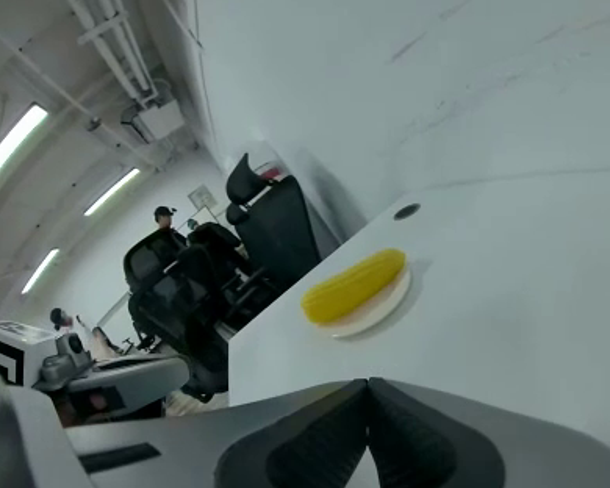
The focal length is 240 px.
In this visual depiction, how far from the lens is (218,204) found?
16.769ft

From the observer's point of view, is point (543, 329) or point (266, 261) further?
point (266, 261)

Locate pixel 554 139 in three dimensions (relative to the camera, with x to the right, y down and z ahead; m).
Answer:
(0.386, -0.186, 0.235)

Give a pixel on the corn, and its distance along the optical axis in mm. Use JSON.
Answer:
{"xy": [354, 287], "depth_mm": 317}

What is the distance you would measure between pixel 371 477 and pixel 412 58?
2.112 ft

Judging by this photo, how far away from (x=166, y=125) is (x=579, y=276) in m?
4.675

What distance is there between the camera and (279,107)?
1.077 m

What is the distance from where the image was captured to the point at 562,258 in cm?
14.8

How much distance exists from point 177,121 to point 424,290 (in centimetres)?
459.1

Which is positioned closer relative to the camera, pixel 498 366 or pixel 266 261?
pixel 498 366

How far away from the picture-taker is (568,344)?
0.094 m

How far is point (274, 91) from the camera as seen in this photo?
1013 mm

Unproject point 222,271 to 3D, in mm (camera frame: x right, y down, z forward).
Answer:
(-822, 262, 2393)

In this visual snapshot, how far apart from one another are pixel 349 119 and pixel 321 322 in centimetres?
64.0

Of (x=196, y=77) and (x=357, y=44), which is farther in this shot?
(x=196, y=77)

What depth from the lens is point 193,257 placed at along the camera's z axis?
128.6cm

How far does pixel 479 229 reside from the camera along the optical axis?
28.9cm

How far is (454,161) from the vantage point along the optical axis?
0.457 metres
